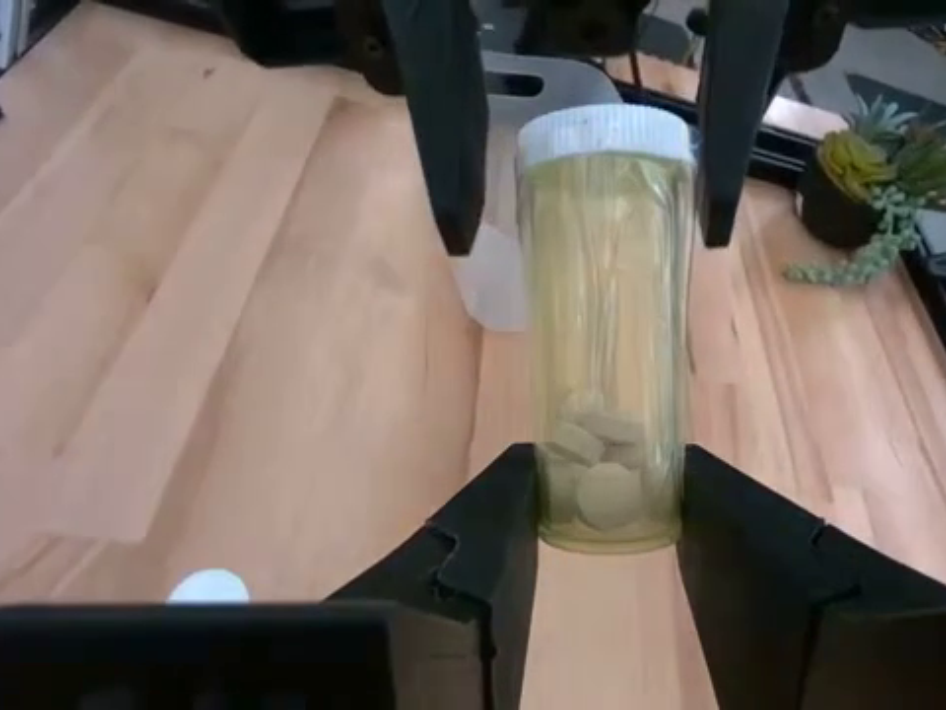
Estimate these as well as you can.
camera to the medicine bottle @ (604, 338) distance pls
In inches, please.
3.6 in.
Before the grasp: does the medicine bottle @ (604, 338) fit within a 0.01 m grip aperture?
No.
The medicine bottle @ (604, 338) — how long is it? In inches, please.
2.5 in.
